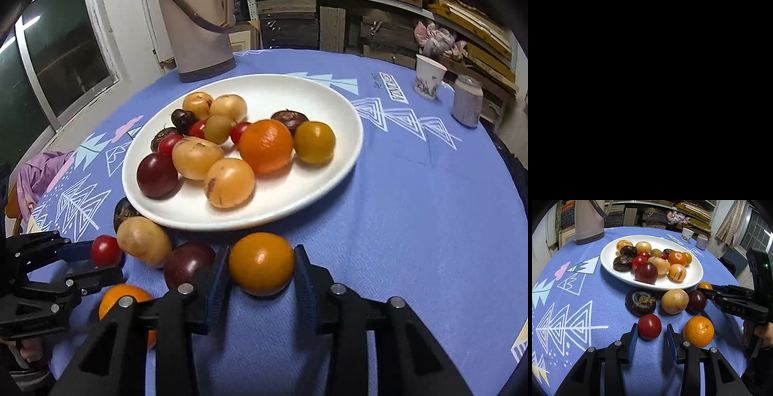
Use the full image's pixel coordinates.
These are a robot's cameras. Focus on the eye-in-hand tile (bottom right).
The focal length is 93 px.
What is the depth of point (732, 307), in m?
0.091
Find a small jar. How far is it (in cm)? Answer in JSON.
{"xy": [702, 241], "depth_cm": 39.2}
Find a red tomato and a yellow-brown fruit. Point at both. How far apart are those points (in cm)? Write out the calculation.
Red tomato: at (649, 326), depth ≈ 10.6 cm
Yellow-brown fruit: at (674, 301), depth ≈ 12.2 cm
Offset in the image plane ≈ 4.4 cm
Depth offset = 12.2 - 10.6 = 1.6 cm
Total distance = √(offset in the image plane² + depth offset²) = √(4.4² + 1.6²) = 4.7 cm
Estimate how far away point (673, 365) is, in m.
0.104
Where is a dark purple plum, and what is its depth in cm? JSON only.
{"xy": [696, 301], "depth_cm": 13.9}
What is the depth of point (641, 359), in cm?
10.3
